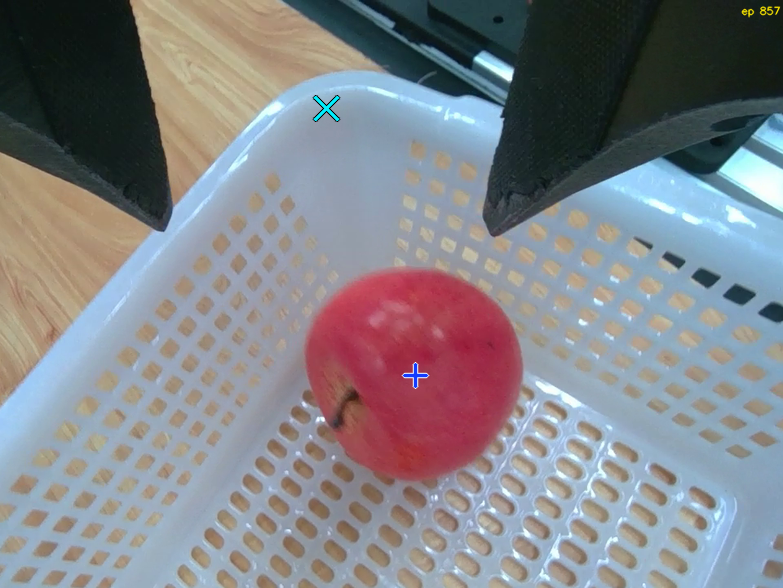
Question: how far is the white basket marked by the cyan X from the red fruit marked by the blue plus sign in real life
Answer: 4.1 inches

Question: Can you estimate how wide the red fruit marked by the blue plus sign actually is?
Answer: 3.1 inches

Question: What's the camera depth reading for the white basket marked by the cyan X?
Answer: 7.9 inches

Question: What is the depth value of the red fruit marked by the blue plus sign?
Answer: 7.2 inches

